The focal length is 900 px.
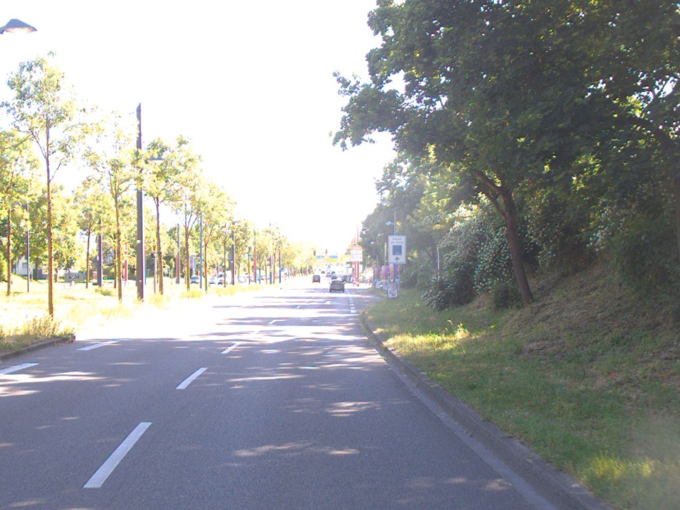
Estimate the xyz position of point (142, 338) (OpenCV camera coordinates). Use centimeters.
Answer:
(-498, 202, 2234)

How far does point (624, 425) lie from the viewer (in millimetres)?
8122

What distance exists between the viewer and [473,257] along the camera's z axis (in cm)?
3337

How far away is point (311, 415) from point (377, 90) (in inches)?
550

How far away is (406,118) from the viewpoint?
76.7 ft

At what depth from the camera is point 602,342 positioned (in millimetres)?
14298

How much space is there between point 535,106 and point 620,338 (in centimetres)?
381

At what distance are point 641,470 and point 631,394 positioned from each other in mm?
3887

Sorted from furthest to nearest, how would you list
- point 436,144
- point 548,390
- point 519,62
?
point 436,144, point 519,62, point 548,390

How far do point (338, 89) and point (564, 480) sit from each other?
19385 millimetres

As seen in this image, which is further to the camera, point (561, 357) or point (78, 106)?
point (78, 106)

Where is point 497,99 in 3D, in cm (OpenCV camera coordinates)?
(235, -222, 1369)

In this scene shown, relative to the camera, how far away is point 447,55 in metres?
13.6

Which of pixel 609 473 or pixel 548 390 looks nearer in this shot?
pixel 609 473

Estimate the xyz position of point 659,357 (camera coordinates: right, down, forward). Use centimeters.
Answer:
(398, 122, 1148)

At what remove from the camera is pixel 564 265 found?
87.4 ft

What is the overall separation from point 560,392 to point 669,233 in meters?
4.88

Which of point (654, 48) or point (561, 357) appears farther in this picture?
point (561, 357)

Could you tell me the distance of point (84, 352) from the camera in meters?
18.1

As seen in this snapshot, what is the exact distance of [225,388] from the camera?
1258 centimetres

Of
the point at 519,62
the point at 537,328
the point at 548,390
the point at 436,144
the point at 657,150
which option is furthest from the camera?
the point at 436,144

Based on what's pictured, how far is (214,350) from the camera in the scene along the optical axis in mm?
19096

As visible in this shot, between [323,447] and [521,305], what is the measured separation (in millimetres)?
17197
